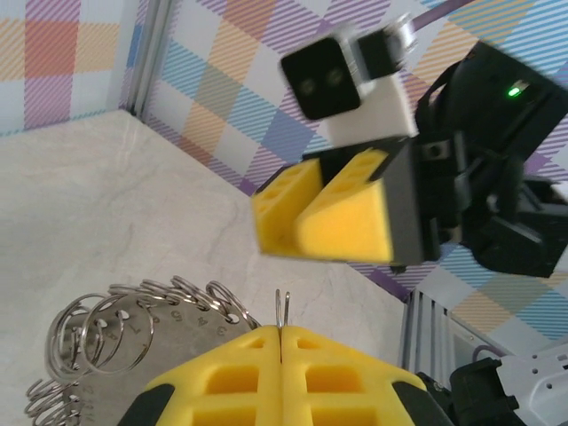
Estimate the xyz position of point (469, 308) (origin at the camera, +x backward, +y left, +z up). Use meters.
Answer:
(-0.708, -0.391, -0.193)

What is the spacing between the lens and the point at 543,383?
1.172 ft

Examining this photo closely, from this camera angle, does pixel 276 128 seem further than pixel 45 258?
Yes

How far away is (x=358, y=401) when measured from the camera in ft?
0.193

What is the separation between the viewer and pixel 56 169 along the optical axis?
528mm

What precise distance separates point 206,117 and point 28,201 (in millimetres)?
391

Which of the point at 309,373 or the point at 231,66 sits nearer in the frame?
the point at 309,373

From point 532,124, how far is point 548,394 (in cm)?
30.0

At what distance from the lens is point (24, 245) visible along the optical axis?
1.369ft

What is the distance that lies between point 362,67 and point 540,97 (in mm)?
116

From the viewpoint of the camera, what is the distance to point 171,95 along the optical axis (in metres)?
0.762

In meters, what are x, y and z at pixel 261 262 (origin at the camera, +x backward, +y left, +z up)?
(-0.584, 0.029, -0.080)

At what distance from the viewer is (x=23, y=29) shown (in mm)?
485

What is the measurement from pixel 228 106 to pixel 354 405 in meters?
0.724

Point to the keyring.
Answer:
[106, 342]

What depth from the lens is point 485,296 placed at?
2.249ft

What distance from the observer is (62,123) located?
61.3 centimetres

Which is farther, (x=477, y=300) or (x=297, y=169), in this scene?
(x=477, y=300)
